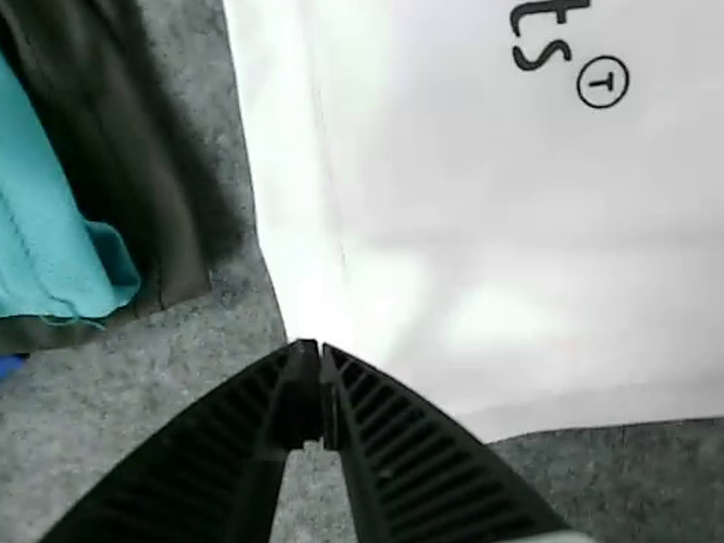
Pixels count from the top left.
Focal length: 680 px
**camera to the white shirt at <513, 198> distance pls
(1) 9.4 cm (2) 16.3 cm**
2

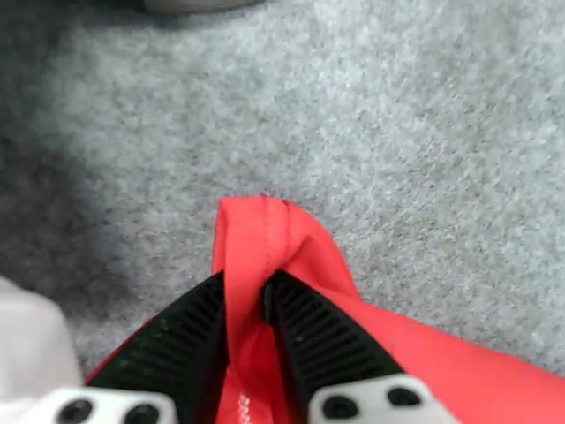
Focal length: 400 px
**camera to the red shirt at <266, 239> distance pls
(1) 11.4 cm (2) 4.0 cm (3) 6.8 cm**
1

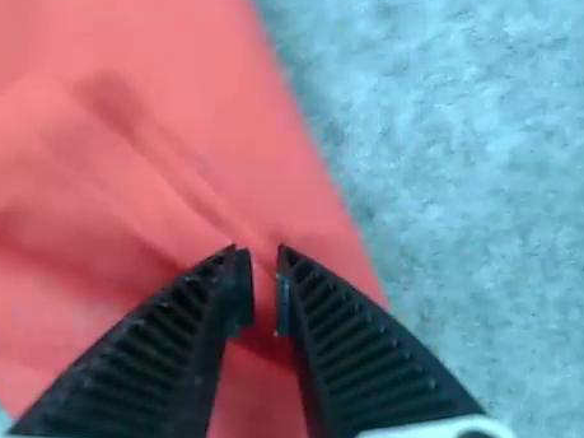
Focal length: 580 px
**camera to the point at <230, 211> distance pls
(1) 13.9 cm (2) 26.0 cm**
1

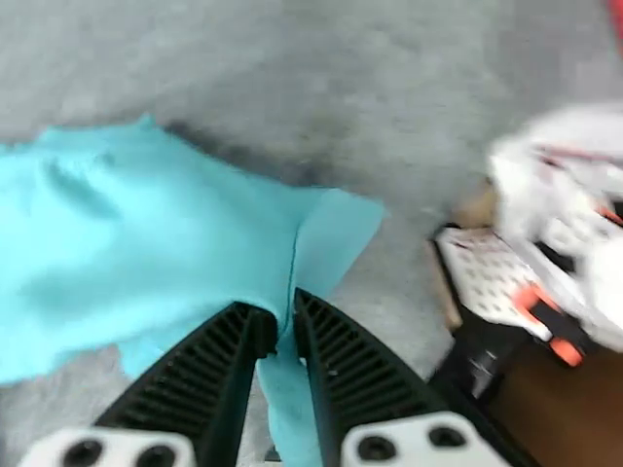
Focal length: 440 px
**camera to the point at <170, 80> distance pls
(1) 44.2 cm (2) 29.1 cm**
2

